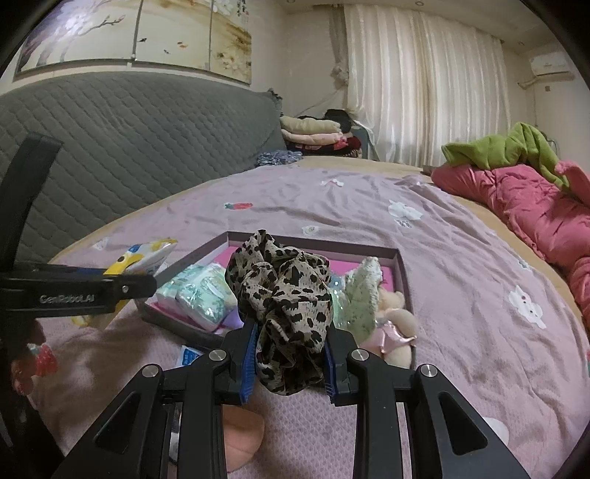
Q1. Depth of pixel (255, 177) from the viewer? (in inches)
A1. 33.5 inches

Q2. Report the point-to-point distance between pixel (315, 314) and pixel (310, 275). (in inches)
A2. 0.9 inches

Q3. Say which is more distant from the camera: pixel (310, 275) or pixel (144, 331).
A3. Pixel (144, 331)

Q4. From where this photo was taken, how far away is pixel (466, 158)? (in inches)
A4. 27.3 inches

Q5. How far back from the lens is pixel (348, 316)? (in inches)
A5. 6.9 inches

